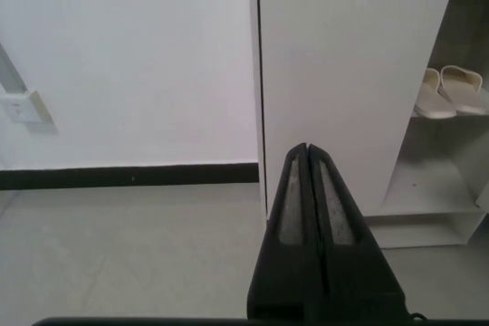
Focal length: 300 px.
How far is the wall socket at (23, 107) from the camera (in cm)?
77.0
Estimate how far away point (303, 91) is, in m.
0.454
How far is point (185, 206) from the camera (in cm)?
87.5
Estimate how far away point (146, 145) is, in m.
0.847
